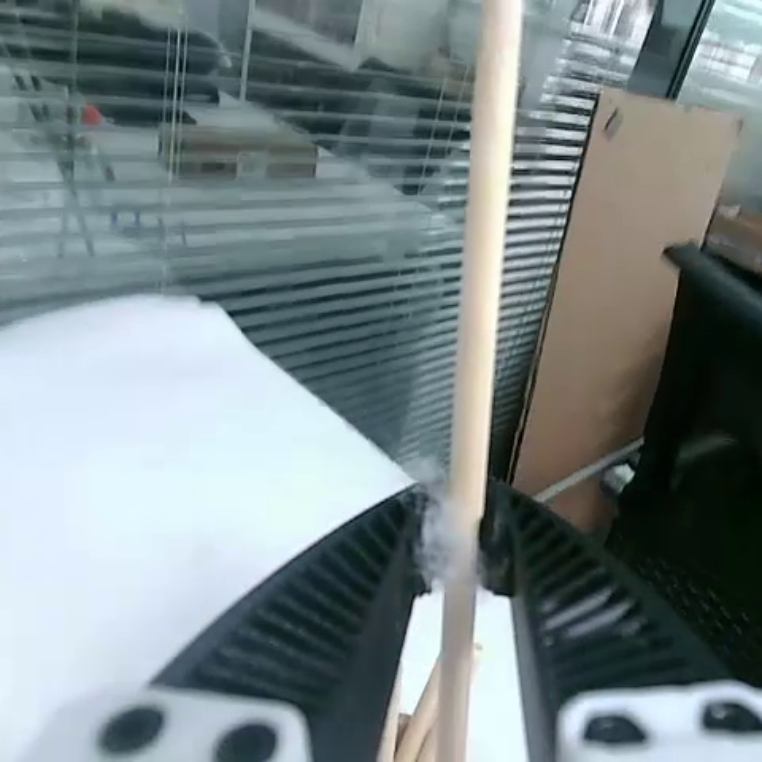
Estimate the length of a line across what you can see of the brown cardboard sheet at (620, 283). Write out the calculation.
True size: about 67.2 cm
Edge pixels: (565, 477), (672, 103)
Size in the image = sqrt((672 - 565)^2 + (477 - 103)^2) = 389 px
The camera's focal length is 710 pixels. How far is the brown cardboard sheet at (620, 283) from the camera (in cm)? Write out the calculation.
Distance = focal length * true size / size in the image = 710 * 67.2 / 389 = 122.7 cm
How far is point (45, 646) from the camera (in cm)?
36.4
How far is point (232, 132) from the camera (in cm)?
66.6
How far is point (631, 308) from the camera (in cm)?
129.7
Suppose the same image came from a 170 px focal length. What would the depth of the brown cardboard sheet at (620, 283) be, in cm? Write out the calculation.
Distance = focal length * true size / size in the image = 170 * 67.2 / 389 = 29.4 cm
